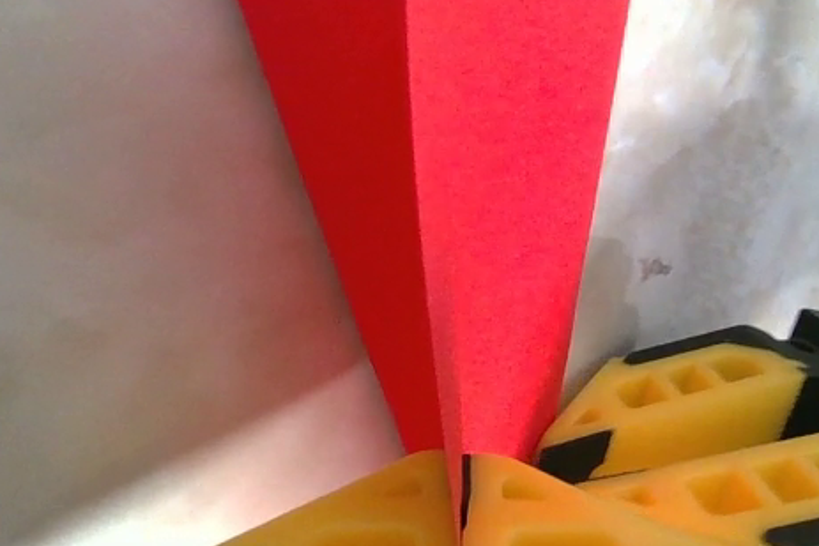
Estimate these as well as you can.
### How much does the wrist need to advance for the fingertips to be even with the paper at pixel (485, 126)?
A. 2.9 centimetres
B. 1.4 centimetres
A

